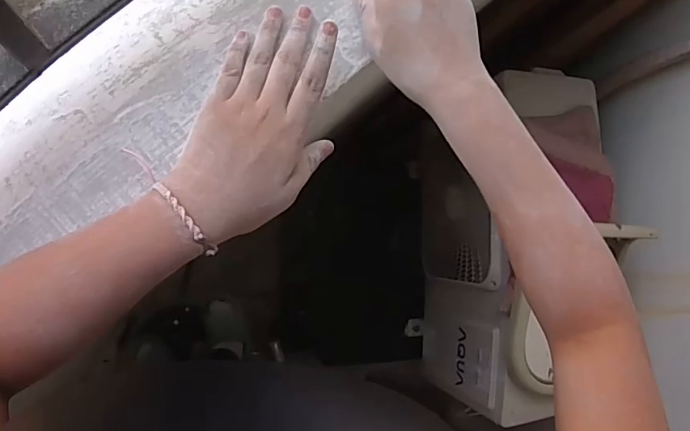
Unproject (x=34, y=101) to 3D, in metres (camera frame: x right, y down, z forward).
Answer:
(-0.243, -0.080, 0.328)

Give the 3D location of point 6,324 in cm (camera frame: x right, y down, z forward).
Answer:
(-20.9, 8.1, 25.8)

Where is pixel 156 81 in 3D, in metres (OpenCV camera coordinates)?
(-0.143, -0.099, 0.349)

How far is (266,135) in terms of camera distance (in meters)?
0.34

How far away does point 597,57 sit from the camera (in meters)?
0.95

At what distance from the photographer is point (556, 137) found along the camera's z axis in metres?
0.87

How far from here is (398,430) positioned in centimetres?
154.5

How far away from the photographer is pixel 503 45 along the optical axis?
0.97 metres

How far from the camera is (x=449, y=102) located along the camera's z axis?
340mm

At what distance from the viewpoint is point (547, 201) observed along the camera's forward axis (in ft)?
1.09

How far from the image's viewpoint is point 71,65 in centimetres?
33.7

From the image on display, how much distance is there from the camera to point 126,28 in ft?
1.14
